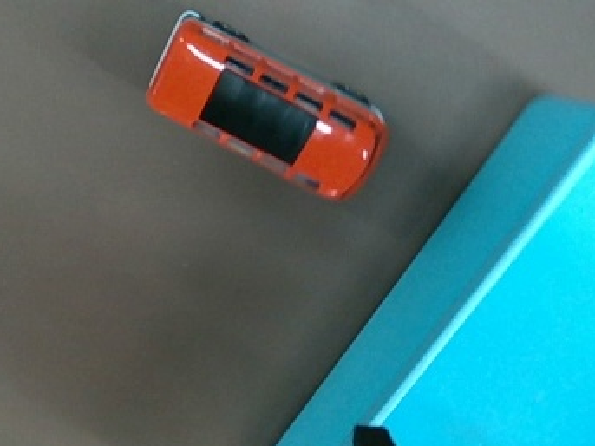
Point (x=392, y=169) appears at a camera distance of 38.0 cm.
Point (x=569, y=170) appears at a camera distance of 28.2 cm.
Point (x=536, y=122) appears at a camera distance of 34.4 cm.
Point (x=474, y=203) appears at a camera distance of 36.0 cm.
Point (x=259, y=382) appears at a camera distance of 42.5 cm.
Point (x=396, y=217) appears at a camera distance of 39.0 cm.
